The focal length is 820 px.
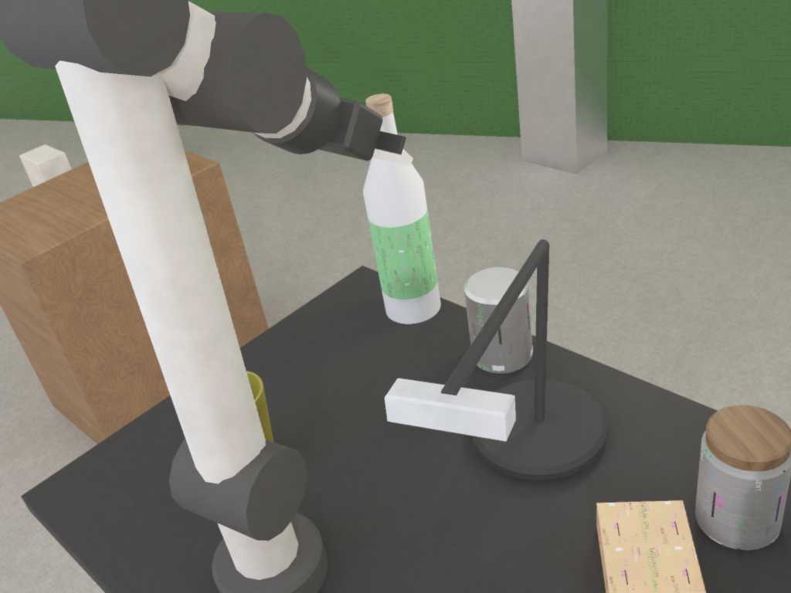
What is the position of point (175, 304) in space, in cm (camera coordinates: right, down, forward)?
(-15.6, 0.6, 58.0)

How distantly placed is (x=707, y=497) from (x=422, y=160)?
2.73 m

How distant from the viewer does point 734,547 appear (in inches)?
28.78

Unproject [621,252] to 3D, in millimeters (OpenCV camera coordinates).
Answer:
(716, -141, 2586)

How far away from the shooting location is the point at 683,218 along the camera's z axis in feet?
8.84

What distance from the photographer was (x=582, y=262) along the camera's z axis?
2568 millimetres

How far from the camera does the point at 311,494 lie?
86.7 cm

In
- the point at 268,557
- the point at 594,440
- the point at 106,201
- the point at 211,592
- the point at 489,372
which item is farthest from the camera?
the point at 489,372

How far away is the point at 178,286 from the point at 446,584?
38.2cm

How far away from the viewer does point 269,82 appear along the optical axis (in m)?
0.56

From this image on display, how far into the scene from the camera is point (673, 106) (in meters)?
3.06

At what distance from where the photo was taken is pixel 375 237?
1032 mm

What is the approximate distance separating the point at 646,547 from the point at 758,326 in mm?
1676

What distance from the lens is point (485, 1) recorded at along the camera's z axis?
10.205 feet

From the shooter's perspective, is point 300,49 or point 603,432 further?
point 603,432

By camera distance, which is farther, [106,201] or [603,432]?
[603,432]

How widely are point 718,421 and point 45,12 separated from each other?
603mm
